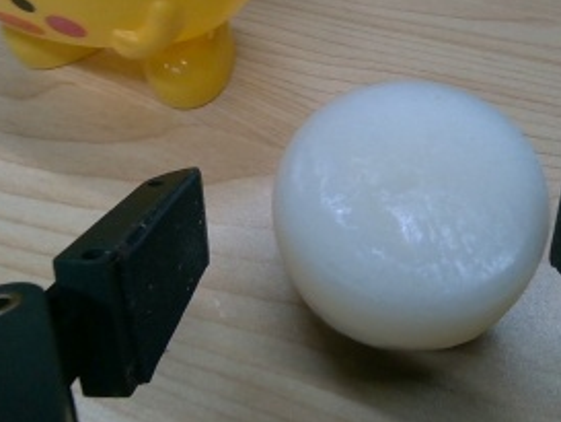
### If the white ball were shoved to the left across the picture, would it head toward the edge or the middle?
The middle.

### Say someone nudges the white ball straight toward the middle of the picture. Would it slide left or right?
Left.

